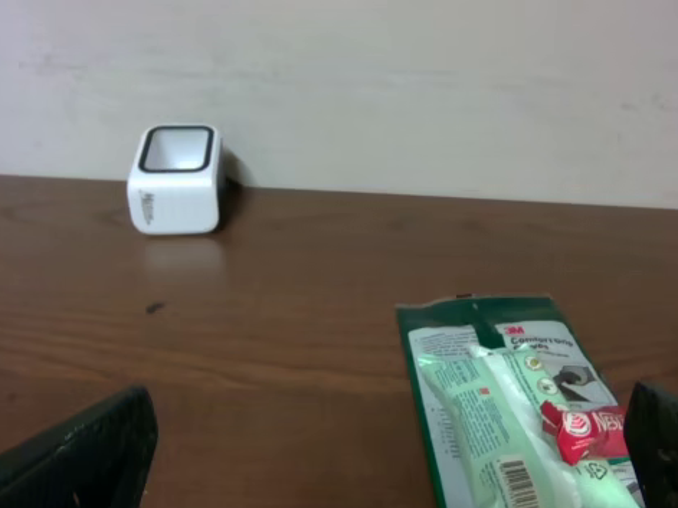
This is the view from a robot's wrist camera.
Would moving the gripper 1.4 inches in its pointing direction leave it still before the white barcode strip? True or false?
True
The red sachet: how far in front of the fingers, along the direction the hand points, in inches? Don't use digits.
Four inches
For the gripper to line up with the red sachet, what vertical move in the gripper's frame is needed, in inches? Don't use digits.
Four inches down
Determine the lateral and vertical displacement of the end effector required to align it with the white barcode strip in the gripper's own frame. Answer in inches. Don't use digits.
Three inches to the right, five inches down
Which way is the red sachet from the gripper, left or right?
Right
